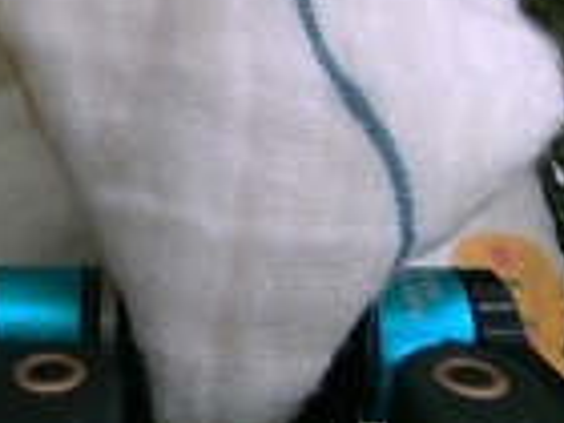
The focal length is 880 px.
range to the cloth at (215, 54) (m): 0.08
camera-to-spot at (433, 207) distance (m): 0.08
depth of the spot at (118, 94) (m): 0.08
the spot at (223, 247) distance from viewpoint (m): 0.08
the spot at (412, 134) distance to camera (m): 0.08
est. distance the spot at (433, 207) to the spot at (231, 259) (m): 0.02
lens-to-spot at (231, 259) distance (m): 0.08
the spot at (356, 18) camera distance (m): 0.08
